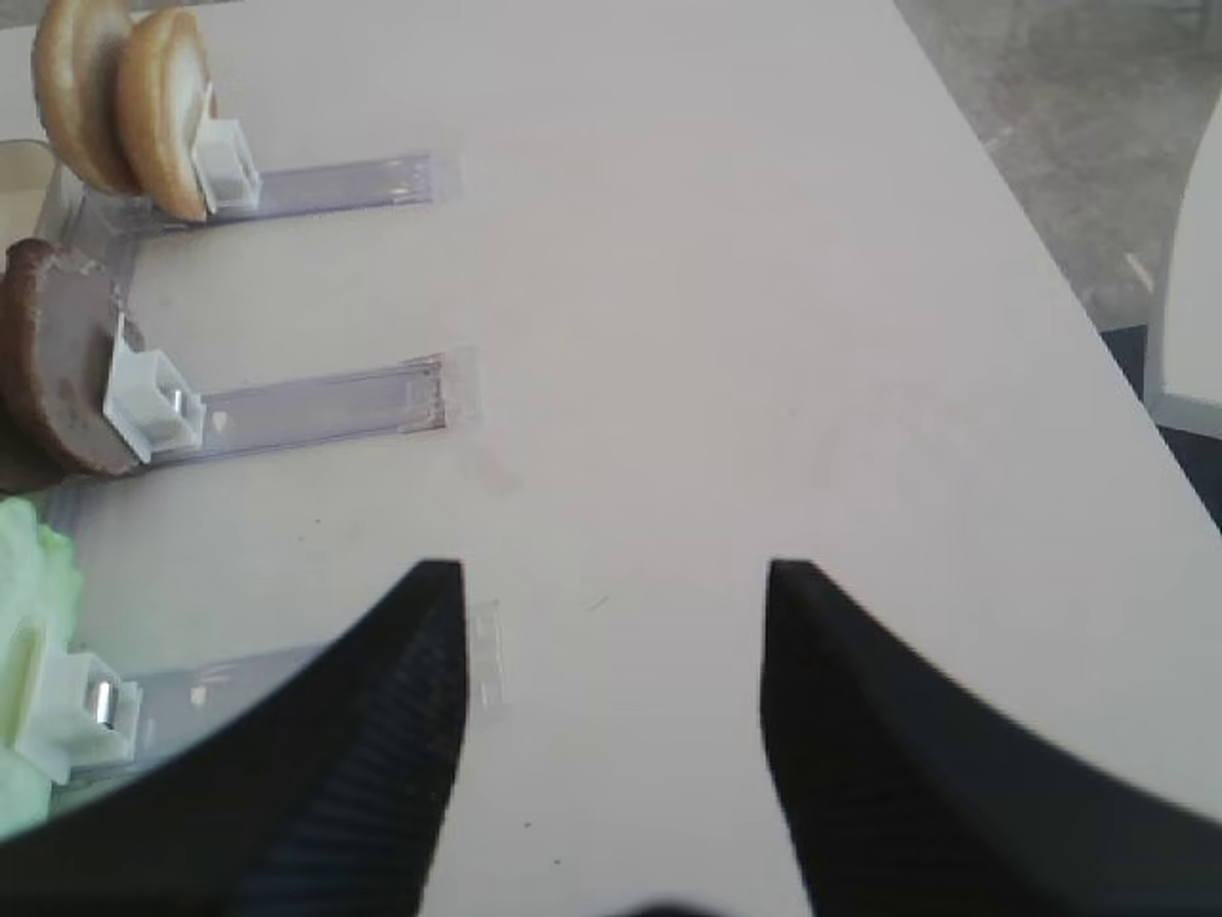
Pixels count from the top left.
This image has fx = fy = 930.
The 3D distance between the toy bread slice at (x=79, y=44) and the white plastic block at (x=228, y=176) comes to 8.5 cm.
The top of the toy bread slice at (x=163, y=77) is 9.0 cm above the tabletop.
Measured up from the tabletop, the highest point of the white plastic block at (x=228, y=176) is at 4.1 cm.
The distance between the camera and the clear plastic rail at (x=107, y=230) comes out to 47.7 cm.
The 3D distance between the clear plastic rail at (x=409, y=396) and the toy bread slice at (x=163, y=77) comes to 18.0 cm.
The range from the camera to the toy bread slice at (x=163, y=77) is 41.7 cm.
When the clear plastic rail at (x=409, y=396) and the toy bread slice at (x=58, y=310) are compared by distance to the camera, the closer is the toy bread slice.
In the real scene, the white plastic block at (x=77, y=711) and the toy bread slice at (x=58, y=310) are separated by 14.0 cm, point to point.
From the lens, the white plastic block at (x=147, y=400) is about 36.3 cm away.
